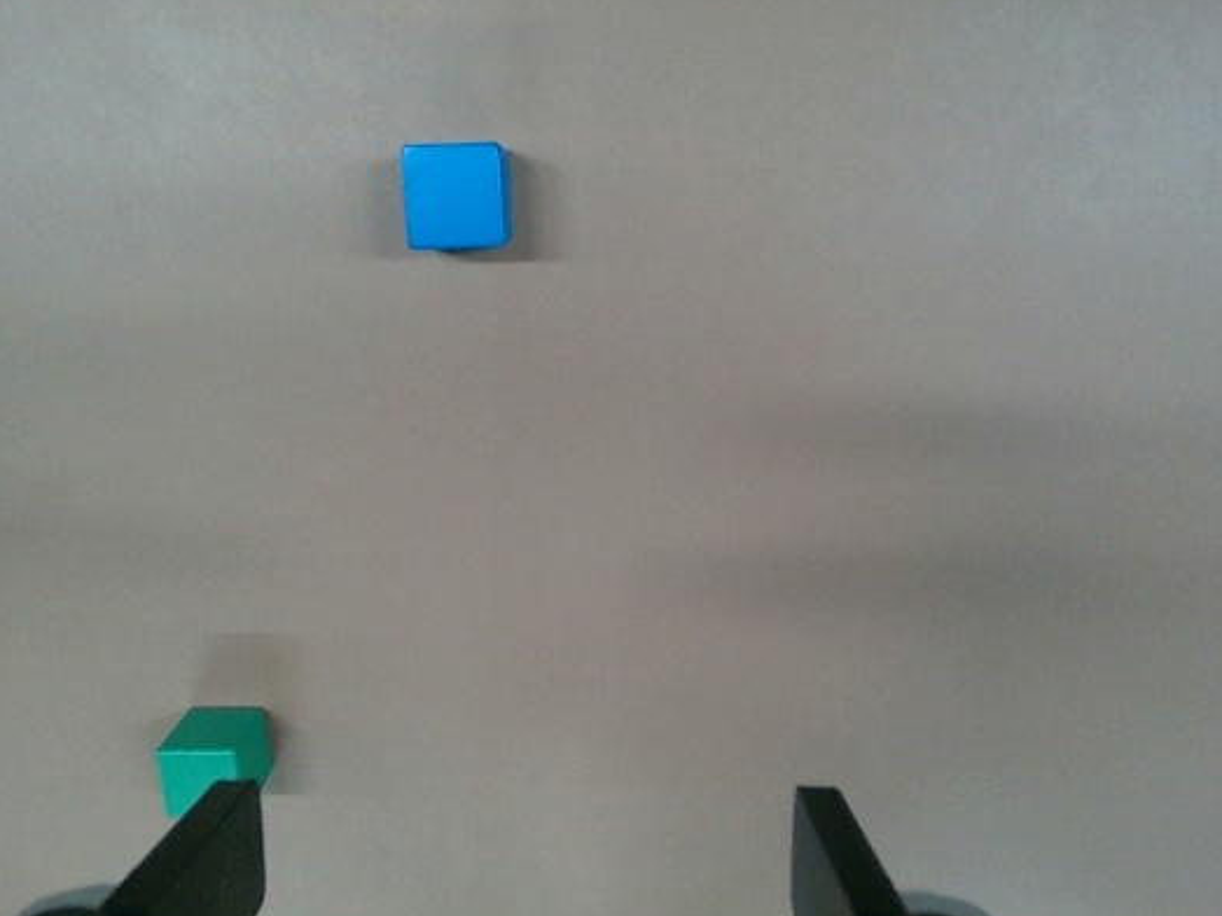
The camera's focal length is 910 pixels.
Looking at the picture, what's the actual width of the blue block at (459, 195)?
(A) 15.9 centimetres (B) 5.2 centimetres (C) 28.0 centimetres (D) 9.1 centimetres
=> B
